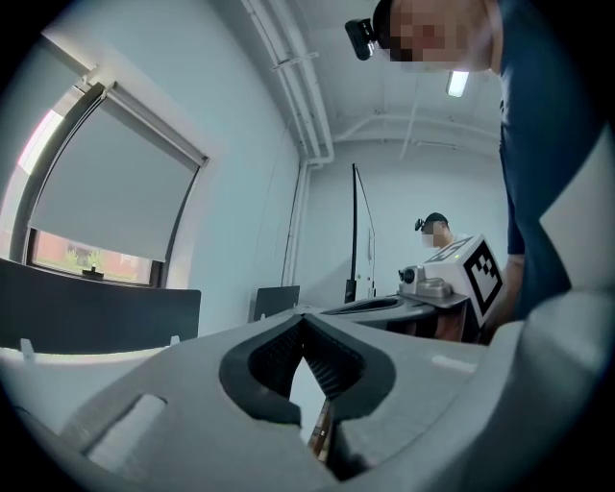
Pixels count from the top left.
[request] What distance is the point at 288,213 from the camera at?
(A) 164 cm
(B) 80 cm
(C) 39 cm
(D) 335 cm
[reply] A
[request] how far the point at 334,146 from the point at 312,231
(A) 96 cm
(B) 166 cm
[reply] B
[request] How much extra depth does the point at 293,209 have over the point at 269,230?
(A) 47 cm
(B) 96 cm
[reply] A
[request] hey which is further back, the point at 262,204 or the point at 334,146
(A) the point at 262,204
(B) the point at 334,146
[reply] B
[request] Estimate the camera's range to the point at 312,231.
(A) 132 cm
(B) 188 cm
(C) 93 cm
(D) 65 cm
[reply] B
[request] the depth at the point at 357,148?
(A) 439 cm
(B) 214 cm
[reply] B
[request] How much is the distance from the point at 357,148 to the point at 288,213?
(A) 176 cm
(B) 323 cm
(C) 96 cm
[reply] A
